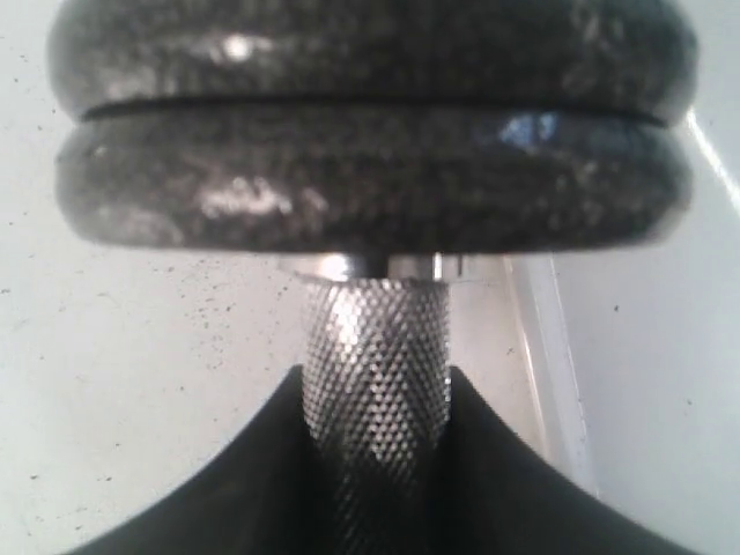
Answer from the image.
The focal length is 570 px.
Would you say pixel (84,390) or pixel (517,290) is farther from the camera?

Pixel (517,290).

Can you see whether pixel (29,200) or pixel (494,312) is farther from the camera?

Pixel (494,312).

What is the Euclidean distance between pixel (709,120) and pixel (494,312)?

12.2 centimeters.

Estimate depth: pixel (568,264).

20.2 centimeters.

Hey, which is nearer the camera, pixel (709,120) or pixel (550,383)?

Pixel (550,383).

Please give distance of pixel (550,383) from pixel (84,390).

14.5 centimeters.

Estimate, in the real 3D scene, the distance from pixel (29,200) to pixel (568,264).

17.0 centimeters.

